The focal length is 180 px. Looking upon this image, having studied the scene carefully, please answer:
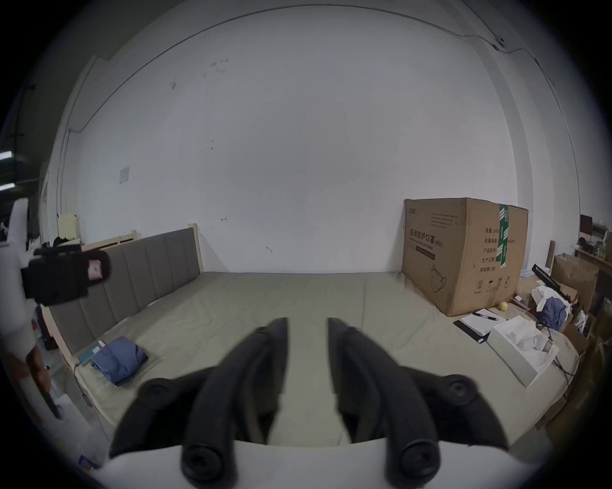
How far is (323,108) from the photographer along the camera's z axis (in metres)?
0.98

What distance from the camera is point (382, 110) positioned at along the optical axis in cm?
93.7

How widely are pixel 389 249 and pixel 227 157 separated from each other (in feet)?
4.24

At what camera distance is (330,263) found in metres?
1.19

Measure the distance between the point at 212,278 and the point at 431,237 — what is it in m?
1.35

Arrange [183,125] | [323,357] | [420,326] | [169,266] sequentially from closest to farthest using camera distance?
[323,357]
[420,326]
[169,266]
[183,125]

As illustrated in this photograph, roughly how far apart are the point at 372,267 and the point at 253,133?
122.7 centimetres

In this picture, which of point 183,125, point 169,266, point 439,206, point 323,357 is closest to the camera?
point 323,357

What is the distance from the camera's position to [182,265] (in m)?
1.03

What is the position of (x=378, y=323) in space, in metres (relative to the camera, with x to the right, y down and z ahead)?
(0.275, 0.299, 0.610)

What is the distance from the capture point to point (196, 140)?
109.0 centimetres

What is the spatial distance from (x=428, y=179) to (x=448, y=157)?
28.4 cm

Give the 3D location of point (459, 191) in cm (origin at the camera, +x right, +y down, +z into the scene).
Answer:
(114.4, -40.0, 98.9)

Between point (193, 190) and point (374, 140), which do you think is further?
point (193, 190)

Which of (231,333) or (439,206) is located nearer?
(231,333)

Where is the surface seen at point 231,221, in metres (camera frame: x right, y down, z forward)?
(-0.523, -0.167, 1.198)

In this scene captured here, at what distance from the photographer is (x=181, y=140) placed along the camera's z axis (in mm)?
1095

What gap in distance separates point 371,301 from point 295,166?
0.90m

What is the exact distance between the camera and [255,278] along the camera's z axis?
1121mm

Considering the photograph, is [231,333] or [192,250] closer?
[231,333]

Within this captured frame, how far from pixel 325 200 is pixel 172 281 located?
1104mm

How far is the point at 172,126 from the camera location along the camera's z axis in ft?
3.51

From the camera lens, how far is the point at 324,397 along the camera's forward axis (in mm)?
333
